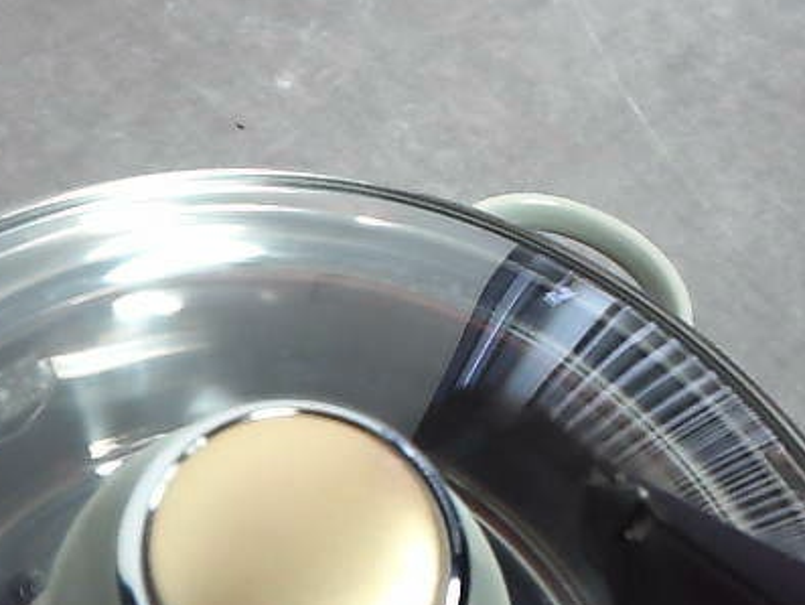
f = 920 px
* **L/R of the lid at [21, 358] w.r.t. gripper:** left
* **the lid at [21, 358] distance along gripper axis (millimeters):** 78
